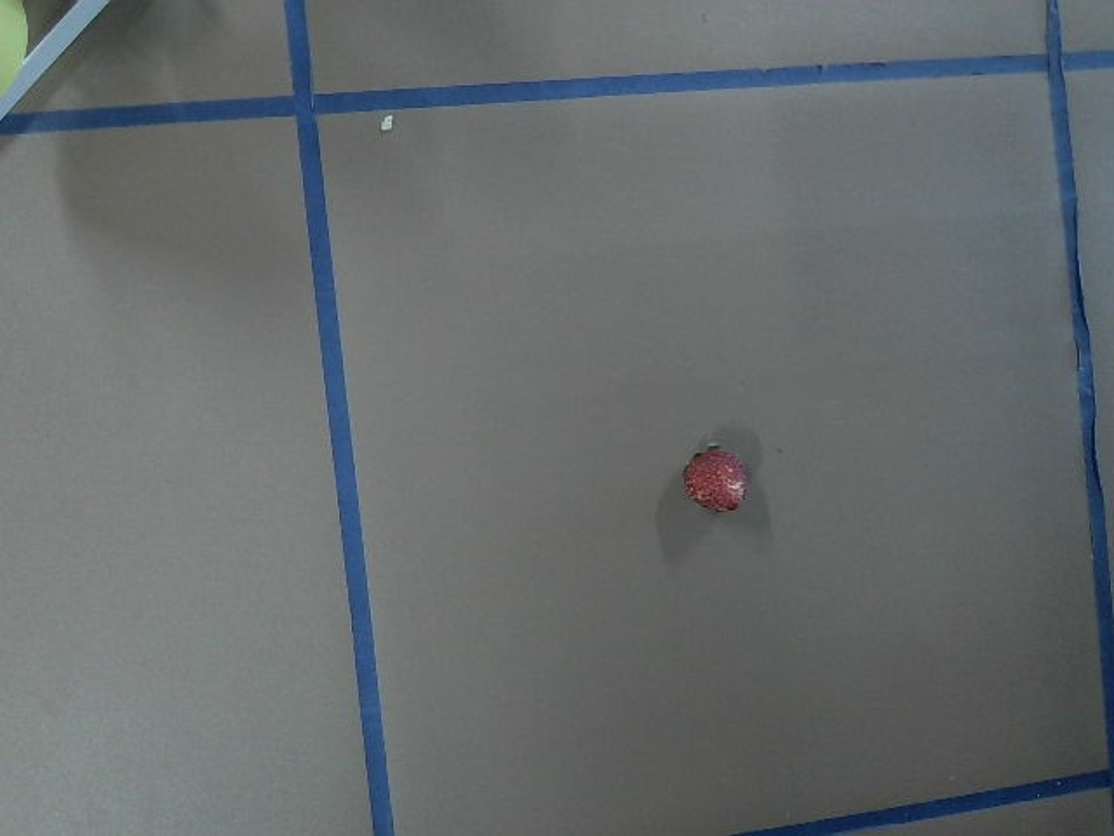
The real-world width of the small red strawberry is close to 31 mm.
